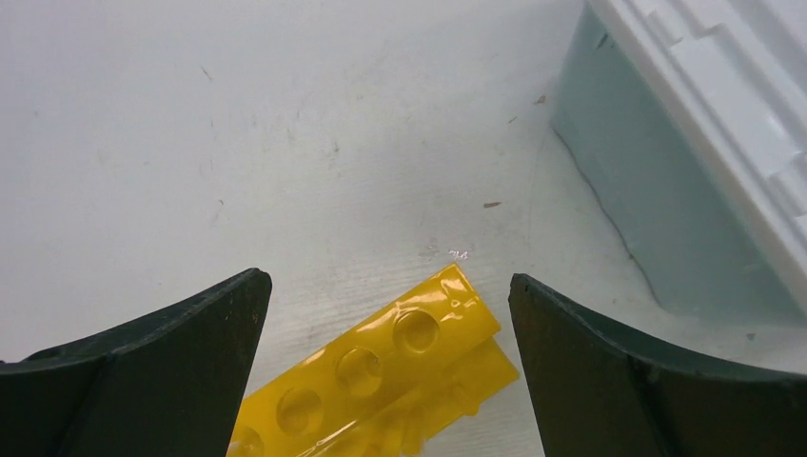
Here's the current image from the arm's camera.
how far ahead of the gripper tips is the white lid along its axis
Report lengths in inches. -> Roughly 2.6 in
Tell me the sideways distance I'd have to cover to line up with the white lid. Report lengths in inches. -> Right: 4.7 in
